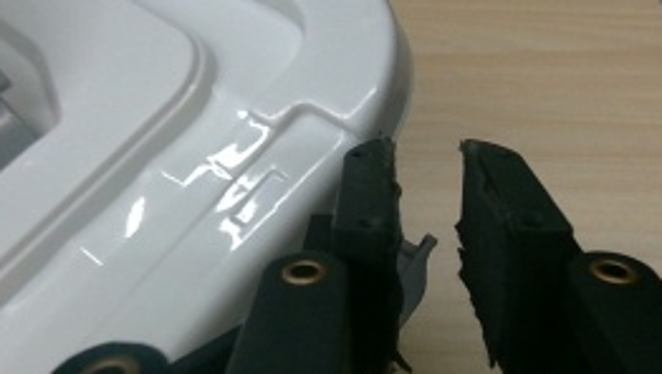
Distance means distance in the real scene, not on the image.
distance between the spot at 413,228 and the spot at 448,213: 1.6 cm.
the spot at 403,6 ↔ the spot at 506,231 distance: 25.6 cm.
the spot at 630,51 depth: 24.9 cm.
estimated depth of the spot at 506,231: 7.4 cm.
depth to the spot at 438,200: 23.4 cm.
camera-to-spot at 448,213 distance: 23.0 cm.
